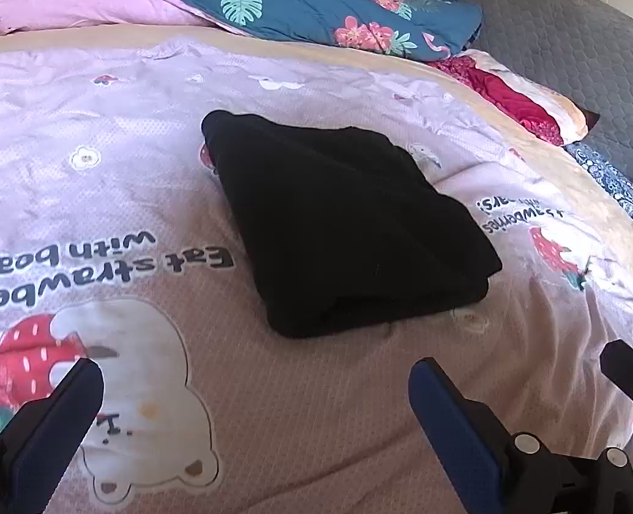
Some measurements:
Which one is closer up, the spot at (453, 404) or the spot at (210, 243)?
1) the spot at (453, 404)
2) the spot at (210, 243)
1
Which one is closer up, the spot at (129, 271) or the spot at (277, 481)?
1) the spot at (129, 271)
2) the spot at (277, 481)
2
Which one is closer up, the spot at (420, 316) or the spot at (21, 386)?
1) the spot at (21, 386)
2) the spot at (420, 316)
1
The spot at (199, 437) is how far from the camera?
1) 34 cm
2) 18 cm
2
Any idea how far the spot at (420, 316) is from the spot at (199, 437)?
1) 10 cm
2) 67 cm
3) 36 cm
4) 19 cm
4
